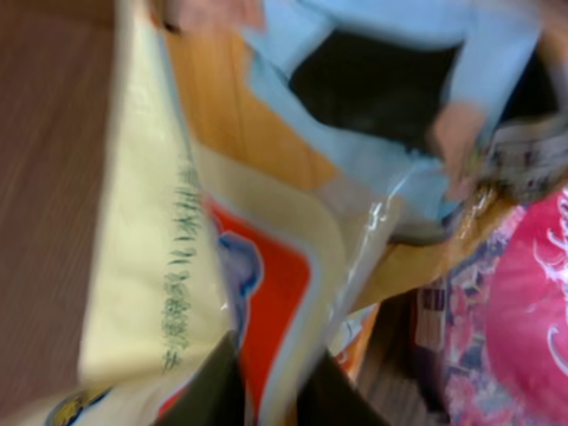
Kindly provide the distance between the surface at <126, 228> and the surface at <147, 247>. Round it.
approx. 2 cm
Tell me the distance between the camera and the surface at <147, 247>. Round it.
approx. 23 cm
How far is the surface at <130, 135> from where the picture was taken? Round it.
approx. 25 cm
